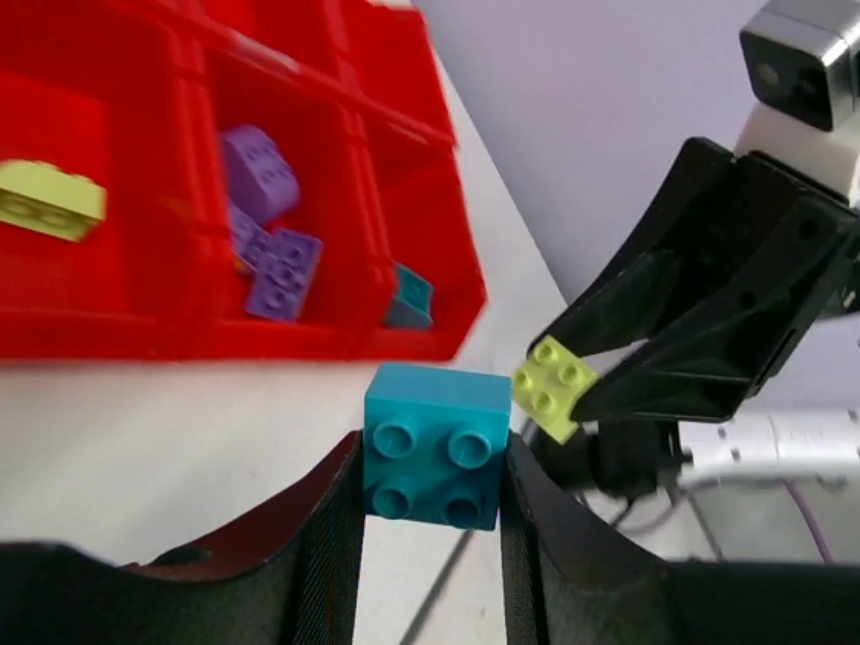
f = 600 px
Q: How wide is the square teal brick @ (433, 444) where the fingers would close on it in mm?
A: roughly 31mm
